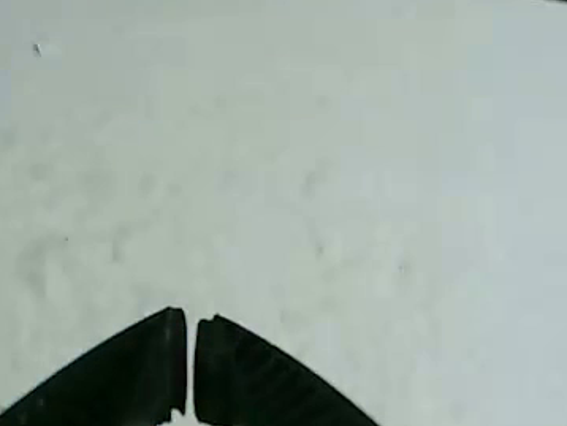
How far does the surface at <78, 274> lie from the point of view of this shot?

Somewhere near 308 mm.

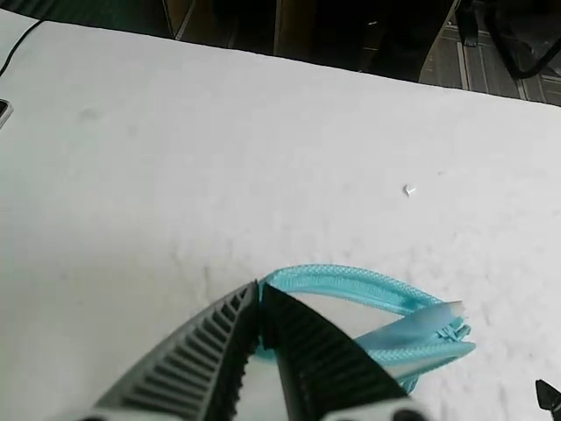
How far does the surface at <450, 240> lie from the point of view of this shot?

Somewhere near 425 mm.

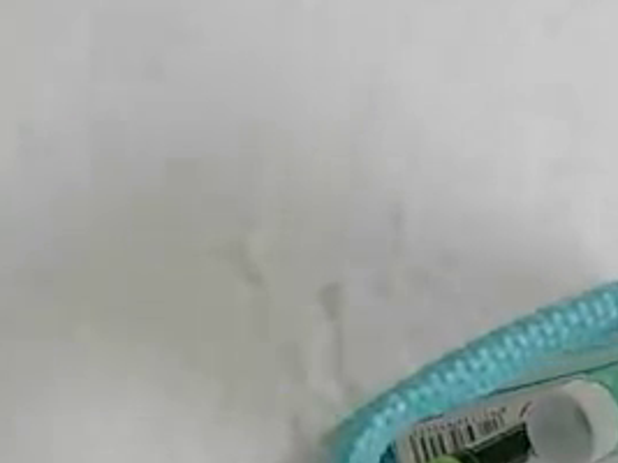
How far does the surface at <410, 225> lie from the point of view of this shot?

Somewhere near 337 mm.

